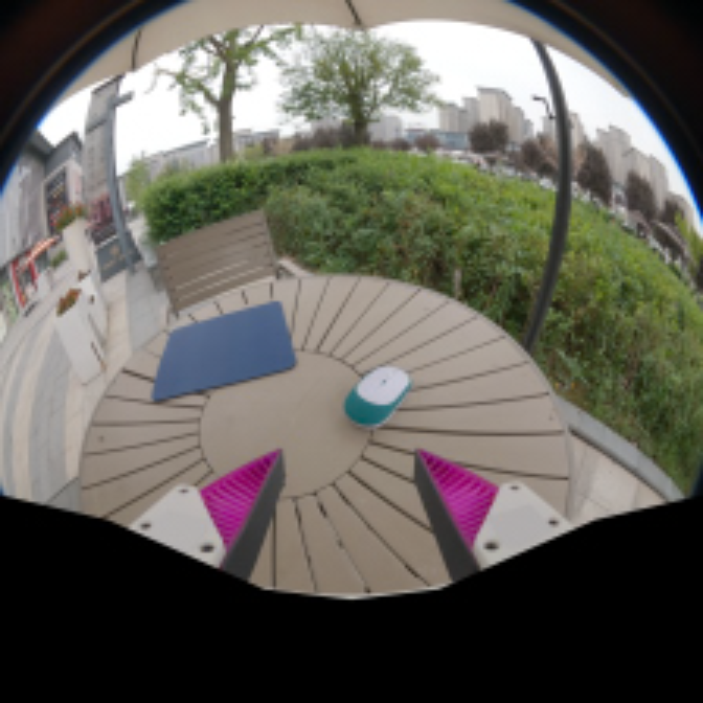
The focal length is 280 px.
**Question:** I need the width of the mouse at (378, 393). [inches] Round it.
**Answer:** 2 inches

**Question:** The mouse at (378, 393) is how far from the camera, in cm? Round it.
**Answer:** 33 centimeters

